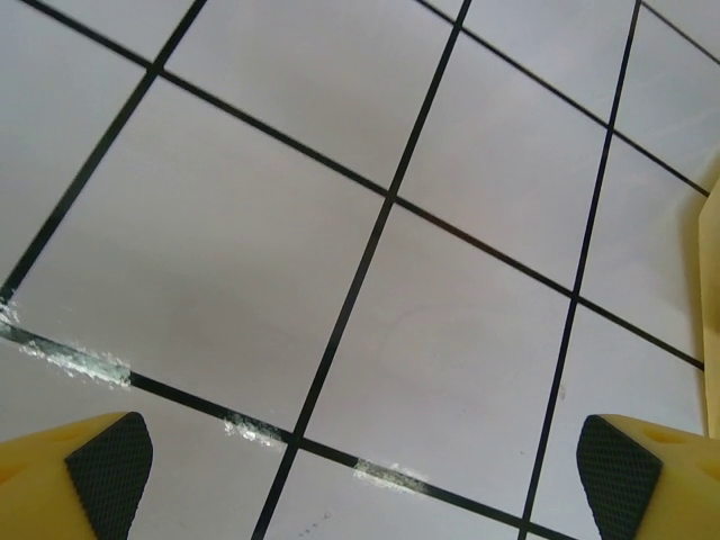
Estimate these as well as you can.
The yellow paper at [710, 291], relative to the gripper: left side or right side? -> Pretty sure it's right.
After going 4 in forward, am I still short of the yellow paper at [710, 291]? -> Yep
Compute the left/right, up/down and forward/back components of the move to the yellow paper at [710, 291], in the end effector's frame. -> You'd move 7.3 in to the right, 1.6 in down and 5.4 in forward.
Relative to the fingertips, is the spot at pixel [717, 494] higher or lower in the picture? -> In the picture, the spot at pixel [717, 494] appears lower than the fingertips.
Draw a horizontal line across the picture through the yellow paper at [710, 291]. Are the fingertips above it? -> Nope.
